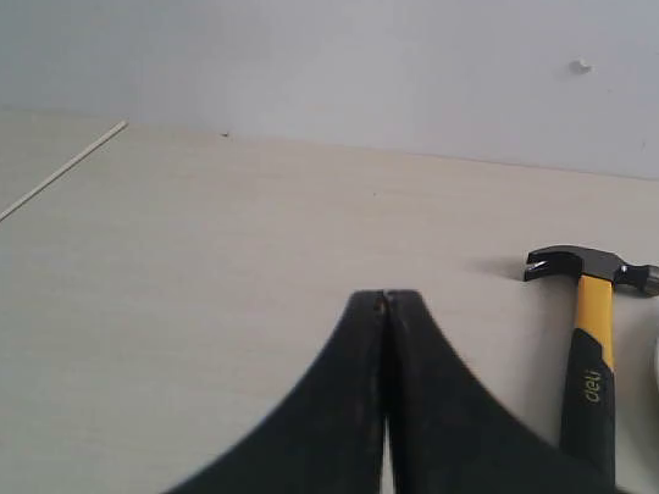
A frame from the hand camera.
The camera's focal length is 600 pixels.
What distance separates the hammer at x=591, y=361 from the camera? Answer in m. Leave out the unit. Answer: 0.392
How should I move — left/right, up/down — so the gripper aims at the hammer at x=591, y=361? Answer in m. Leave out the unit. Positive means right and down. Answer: (+0.134, +0.180)
